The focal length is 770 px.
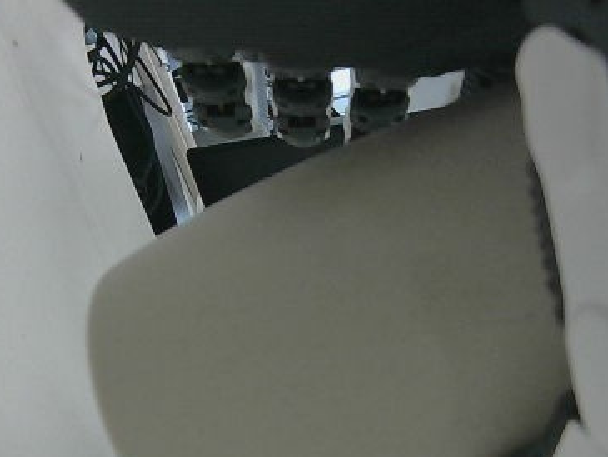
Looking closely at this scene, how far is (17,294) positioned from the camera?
1.429 ft

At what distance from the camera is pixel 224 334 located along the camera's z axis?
11.8 centimetres

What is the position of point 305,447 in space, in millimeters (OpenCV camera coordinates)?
(0, 34, 117)

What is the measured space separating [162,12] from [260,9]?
0.011m

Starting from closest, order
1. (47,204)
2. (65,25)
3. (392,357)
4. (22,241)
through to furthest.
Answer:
1. (392,357)
2. (22,241)
3. (47,204)
4. (65,25)

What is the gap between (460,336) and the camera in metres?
0.106

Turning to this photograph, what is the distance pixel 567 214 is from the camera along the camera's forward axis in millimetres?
81

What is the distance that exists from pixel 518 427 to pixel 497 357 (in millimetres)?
11

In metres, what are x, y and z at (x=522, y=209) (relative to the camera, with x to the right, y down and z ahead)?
(0.029, -0.003, 0.104)

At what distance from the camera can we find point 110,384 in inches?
5.04

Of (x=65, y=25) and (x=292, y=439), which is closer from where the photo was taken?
(x=292, y=439)

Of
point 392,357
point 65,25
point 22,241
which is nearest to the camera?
point 392,357

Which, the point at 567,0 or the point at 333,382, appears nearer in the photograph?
the point at 567,0

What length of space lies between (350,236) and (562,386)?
1.41 inches

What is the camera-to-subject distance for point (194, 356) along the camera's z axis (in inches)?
4.75

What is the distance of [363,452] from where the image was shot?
11.4 cm

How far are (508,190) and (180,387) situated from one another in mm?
59

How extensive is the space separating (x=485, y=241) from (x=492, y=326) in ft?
0.038

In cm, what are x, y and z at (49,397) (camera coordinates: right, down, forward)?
(-14.9, 9.9, 44.6)

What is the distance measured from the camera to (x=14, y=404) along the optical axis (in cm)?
40.5

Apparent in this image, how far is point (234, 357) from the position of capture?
0.118 metres

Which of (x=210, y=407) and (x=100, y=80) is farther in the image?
(x=100, y=80)

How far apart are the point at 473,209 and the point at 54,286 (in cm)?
42.5
